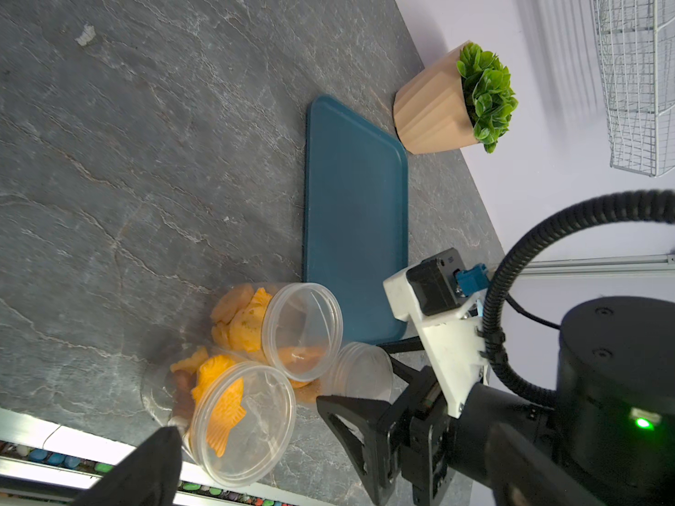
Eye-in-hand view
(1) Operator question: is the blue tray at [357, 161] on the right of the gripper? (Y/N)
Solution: Y
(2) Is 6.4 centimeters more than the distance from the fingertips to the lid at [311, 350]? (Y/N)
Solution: N
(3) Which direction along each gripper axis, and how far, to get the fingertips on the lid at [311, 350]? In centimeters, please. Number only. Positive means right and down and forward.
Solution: [-1.0, 5.7, 10.6]
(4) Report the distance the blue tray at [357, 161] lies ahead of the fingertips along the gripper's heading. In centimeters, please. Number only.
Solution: 39.2
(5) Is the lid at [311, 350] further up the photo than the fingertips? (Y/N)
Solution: Y
